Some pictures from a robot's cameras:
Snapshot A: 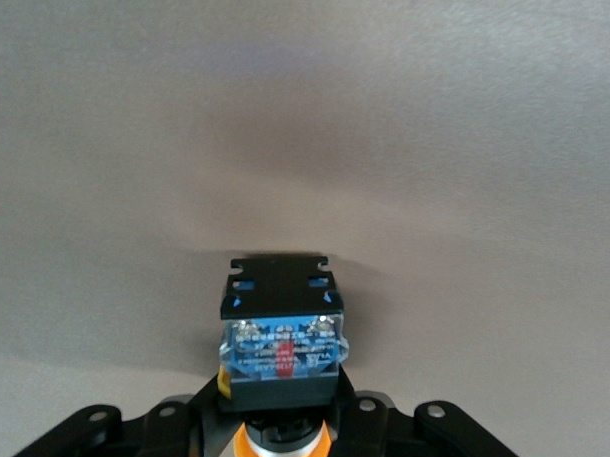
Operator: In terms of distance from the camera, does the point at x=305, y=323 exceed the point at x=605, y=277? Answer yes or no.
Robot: No.
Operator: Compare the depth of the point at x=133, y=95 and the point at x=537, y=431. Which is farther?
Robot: The point at x=537, y=431.
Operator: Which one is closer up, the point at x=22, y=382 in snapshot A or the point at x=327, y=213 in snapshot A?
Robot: The point at x=327, y=213 in snapshot A.
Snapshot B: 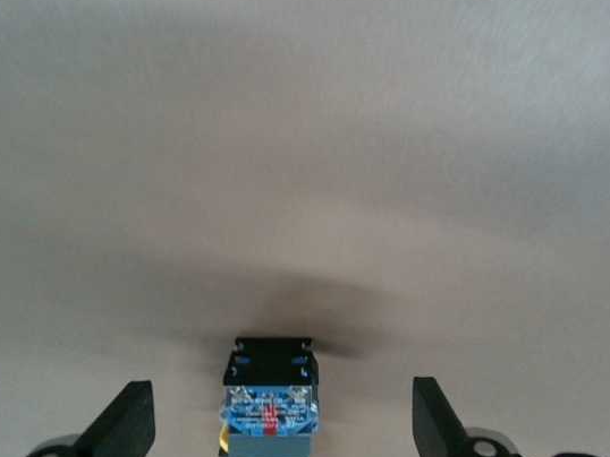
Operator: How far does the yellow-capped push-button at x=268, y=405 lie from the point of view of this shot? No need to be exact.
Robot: Approx. 16 cm.
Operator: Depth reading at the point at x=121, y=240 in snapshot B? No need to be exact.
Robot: Approx. 16 cm.
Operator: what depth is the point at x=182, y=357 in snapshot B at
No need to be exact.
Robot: Approx. 19 cm.
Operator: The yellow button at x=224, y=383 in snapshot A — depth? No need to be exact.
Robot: Approx. 12 cm.
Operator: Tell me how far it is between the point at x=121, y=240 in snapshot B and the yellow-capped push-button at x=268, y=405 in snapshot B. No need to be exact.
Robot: Approx. 8 cm.
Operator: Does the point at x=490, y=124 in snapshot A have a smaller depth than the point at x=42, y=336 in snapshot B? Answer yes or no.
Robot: Yes.
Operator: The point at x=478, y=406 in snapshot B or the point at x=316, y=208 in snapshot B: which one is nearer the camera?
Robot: The point at x=316, y=208 in snapshot B.
